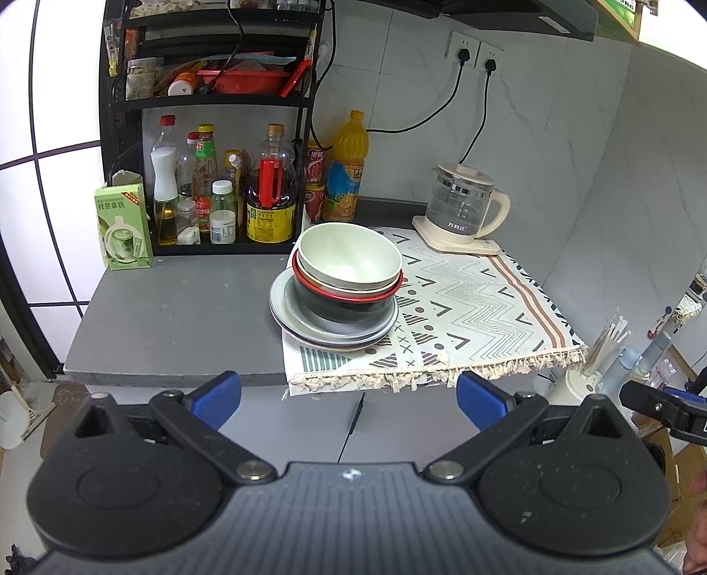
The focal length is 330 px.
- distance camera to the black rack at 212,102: 45.4 centimeters
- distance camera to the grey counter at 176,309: 48.3 centimeters
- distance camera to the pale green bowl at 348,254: 52.0 centimeters
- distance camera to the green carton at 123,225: 47.6 centimeters
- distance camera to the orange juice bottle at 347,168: 68.7 centimeters
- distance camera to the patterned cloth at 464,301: 62.7 centimeters
